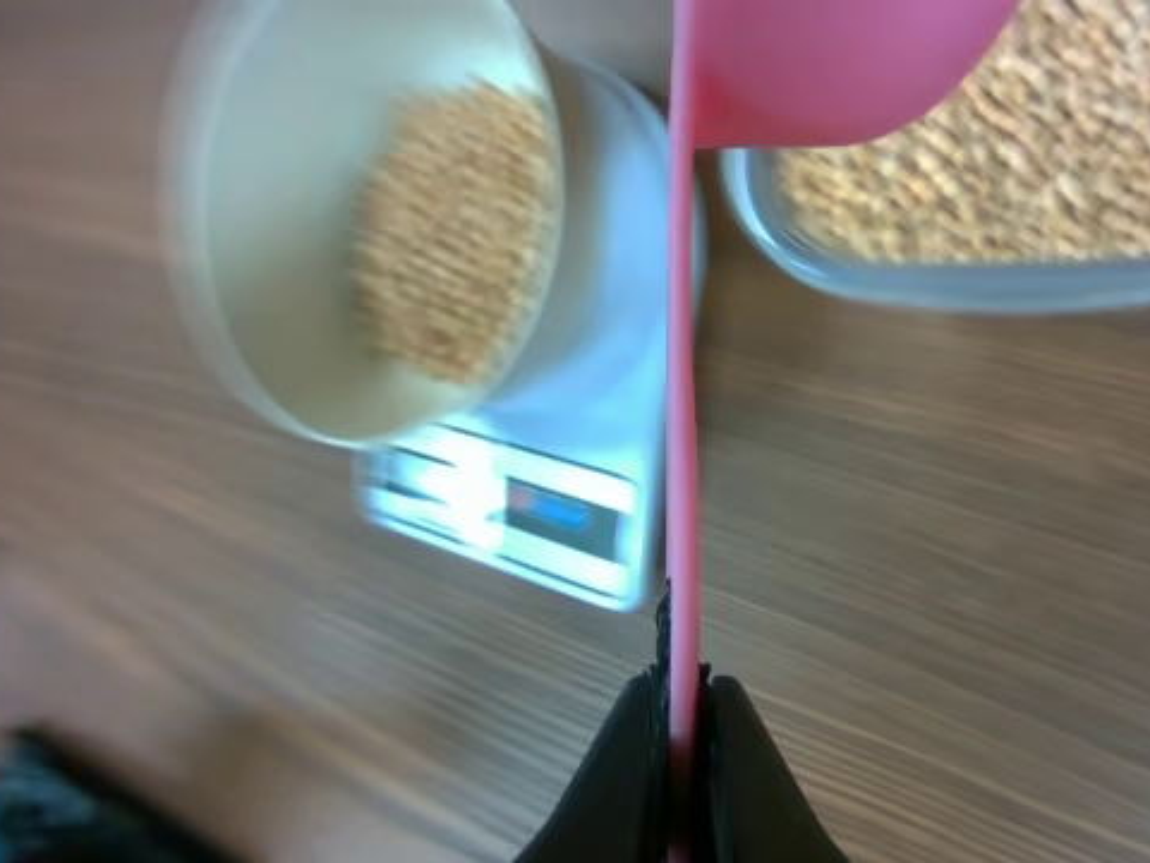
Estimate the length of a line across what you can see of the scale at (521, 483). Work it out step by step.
Actual size ≈ 20.5 cm
Edge pixels: (492, 567), (662, 119)
Size in pixels = √((662 − 492)² + (567 − 119)²) = 479 px
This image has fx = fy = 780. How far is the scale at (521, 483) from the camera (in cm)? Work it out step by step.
Depth = focal length × actual size / size in pixels = 780 × 20.5 / 479 = 33.4 cm
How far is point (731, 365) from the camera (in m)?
0.313
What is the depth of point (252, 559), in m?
0.447
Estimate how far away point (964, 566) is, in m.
0.281
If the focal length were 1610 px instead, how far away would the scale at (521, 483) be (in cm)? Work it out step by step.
Depth = focal length × actual size / size in pixels = 1610 × 20.5 / 479 = 68.9 cm
